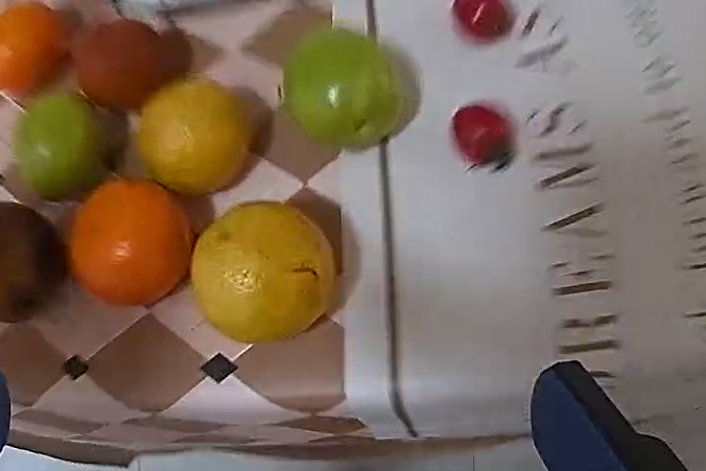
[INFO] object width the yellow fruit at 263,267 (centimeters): 6.1
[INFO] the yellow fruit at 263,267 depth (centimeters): 25.4
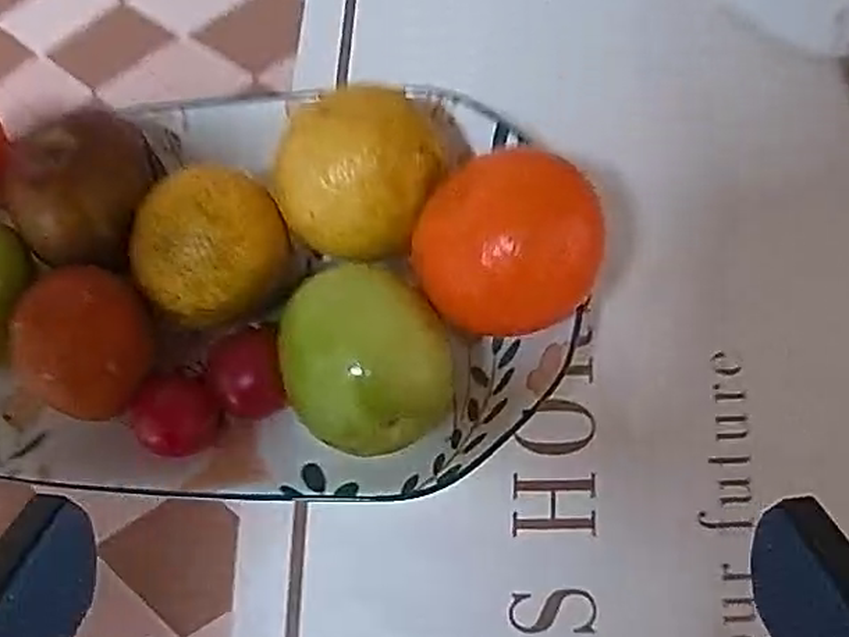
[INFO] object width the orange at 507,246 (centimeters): 6.0
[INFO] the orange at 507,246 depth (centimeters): 25.2
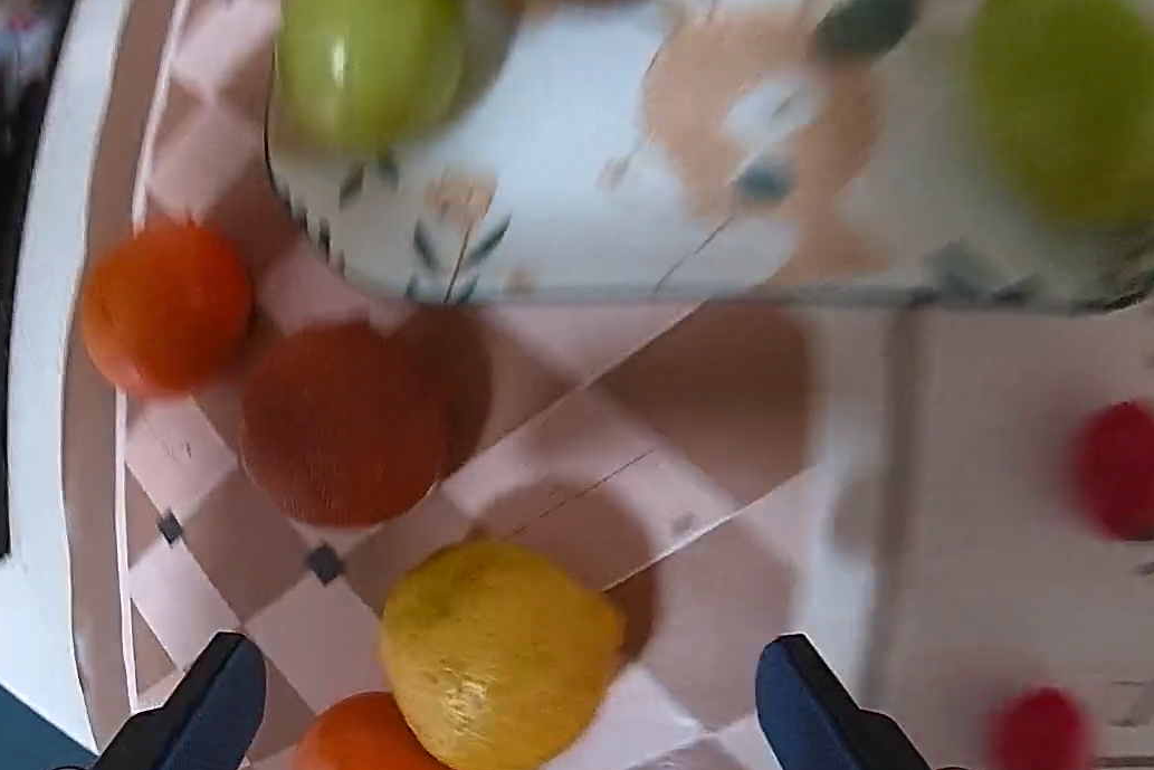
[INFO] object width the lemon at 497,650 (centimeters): 5.5
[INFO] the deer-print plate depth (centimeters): 16.0
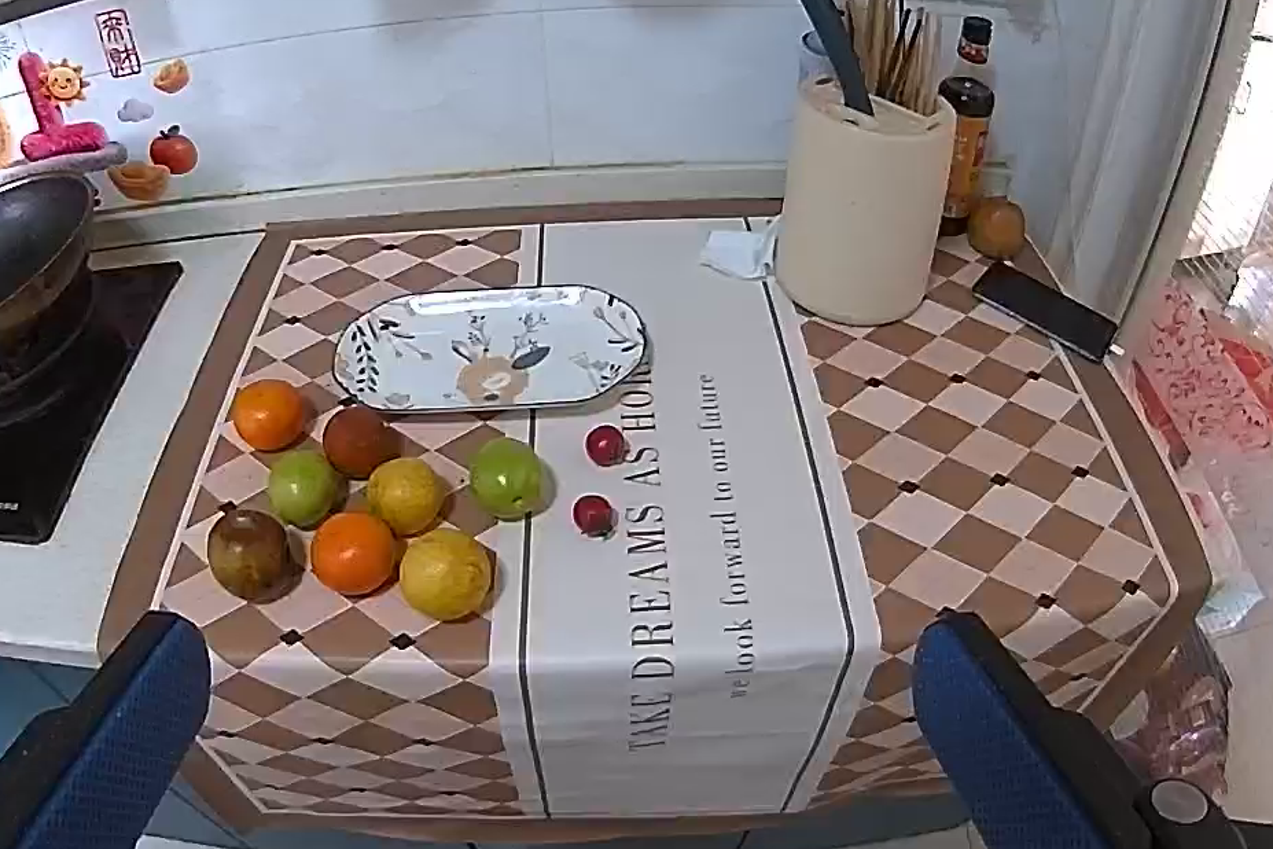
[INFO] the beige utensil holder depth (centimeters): 68.2
